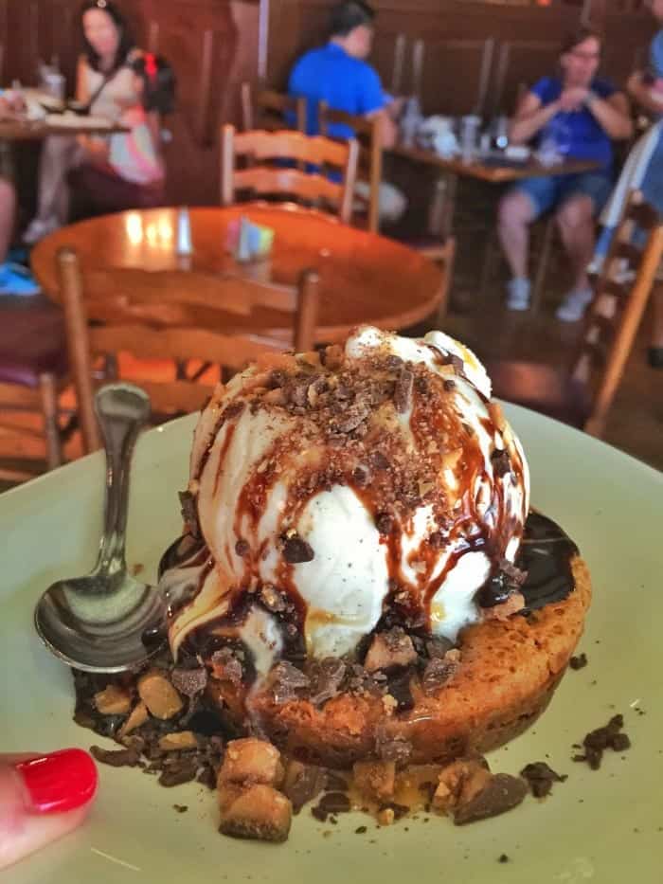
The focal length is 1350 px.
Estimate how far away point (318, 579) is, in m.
0.35
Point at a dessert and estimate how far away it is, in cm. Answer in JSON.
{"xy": [355, 592], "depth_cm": 35.2}
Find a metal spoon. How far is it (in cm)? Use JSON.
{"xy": [108, 591], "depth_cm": 39.2}
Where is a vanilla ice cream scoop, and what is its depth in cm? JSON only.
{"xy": [347, 499], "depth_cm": 34.9}
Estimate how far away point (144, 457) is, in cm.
45.8
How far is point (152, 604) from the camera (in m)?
0.39
